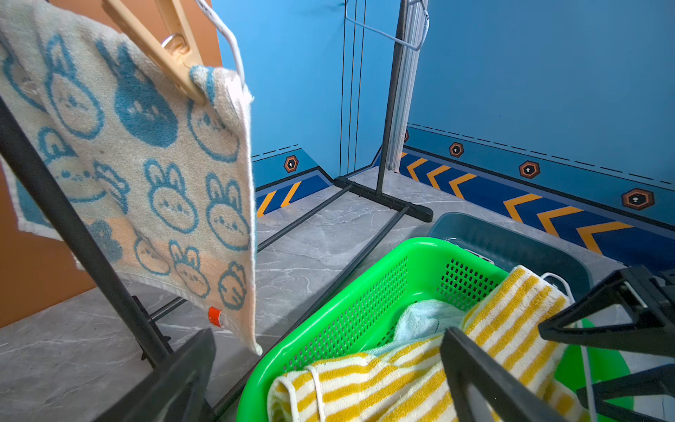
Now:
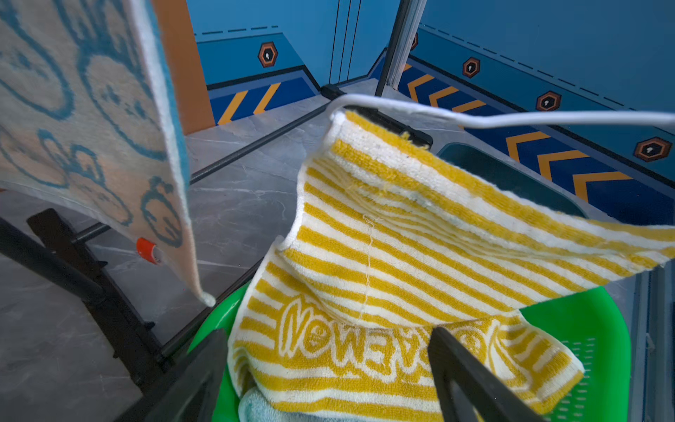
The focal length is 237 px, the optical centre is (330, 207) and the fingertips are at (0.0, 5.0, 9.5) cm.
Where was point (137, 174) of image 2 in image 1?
[222, 261]
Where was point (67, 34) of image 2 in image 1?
[207, 196]
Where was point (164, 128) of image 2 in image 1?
[251, 235]
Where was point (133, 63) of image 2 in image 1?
[237, 207]
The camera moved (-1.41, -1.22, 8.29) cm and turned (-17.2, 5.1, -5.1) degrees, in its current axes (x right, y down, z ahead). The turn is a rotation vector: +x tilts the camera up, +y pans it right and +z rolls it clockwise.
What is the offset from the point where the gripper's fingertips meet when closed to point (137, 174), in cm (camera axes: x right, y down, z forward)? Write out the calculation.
Match in image 1: (222, 261)
Lens distortion: small
With the camera's turn undone = (222, 261) rotated by (17.2, -5.1, 5.1) degrees = (196, 179)
Shift in x = 196 - 137 = 59 px
Pixels from centre = 196 - 330 = -134 px
Depth = (focal length × move right - pixels from centre × move ahead) / shift = (237 × (-1.41) - (-134) × 8.29) / 59 = (-334.17 - (-1110.86)) / 59 = 776.69 / 59 = 13.2 cm
Right of the camera = (x - centre x) × depth / focal length = (137 - 330) × 13.2 / 237 = -10.7 cm
Down from the camera = (y - centre y) × depth / focal length = (174 - 207) × 13.2 / 237 = -1.8 cm
From the fingertips = (right, down, depth) - fingertips = (-10.7, -1.8, 13.2) - (0.0, 5.0, 9.5) = (-10.7, -6.8, 3.7) cm
Is that point where the fingertips would close? no
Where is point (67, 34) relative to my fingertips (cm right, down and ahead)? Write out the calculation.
Match in image 1: (207, 196)
Lens distortion: small
With the camera's turn undone = (207, 196) rotated by (17.2, -5.1, 5.1) degrees = (174, 105)
Shift in x = 174 - 67 = 107 px
Pixels from centre = 174 - 330 = -156 px
Depth = (focal length × move right - pixels from centre × move ahead) / shift = (237 × (-1.41) - (-156) × 8.29) / 107 = (-334.17 - (-1293.24)) / 107 = 959.07 / 107 = 9.0 cm
Right of the camera ≈ -10.1 cm
Down from the camera ≈ -6.1 cm
From the fingertips = (right, down, depth) - fingertips = (-10.1, -6.1, 9.0) - (0.0, 5.0, 9.5) = (-10.1, -11.1, -0.5) cm
Is that point where the fingertips would close? no
